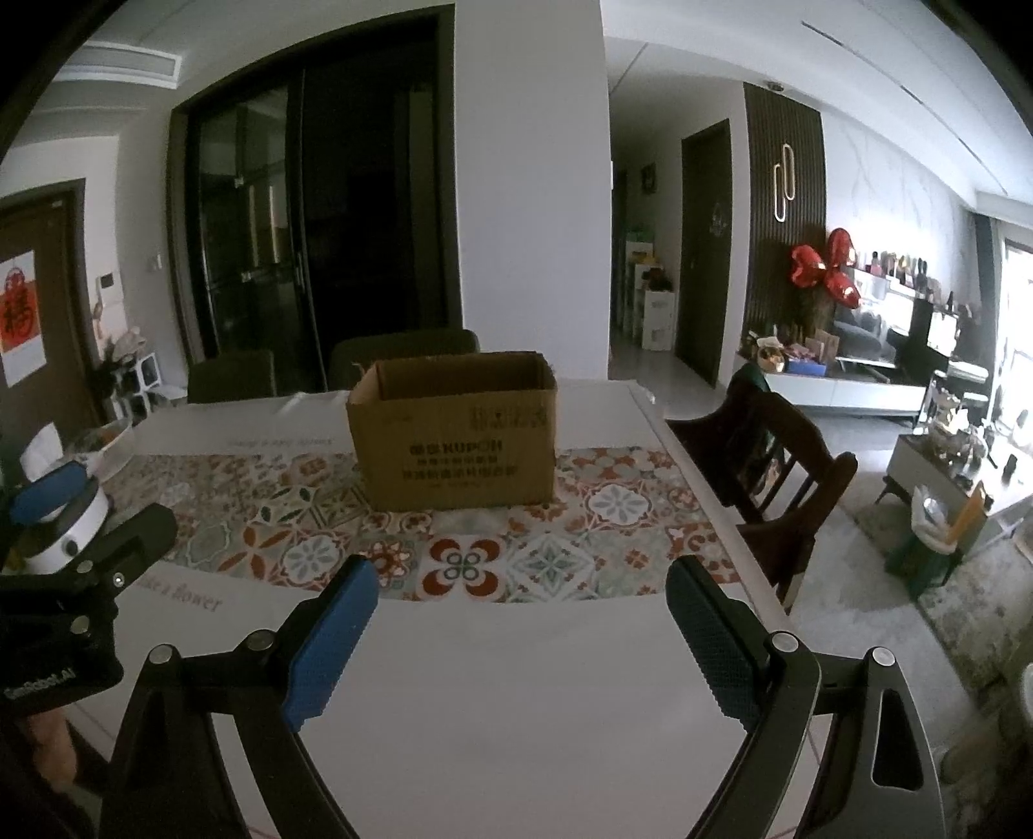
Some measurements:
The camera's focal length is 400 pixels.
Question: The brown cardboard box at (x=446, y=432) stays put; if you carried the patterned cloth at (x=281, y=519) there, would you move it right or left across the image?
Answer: right

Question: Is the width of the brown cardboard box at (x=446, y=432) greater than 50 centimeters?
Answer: No.

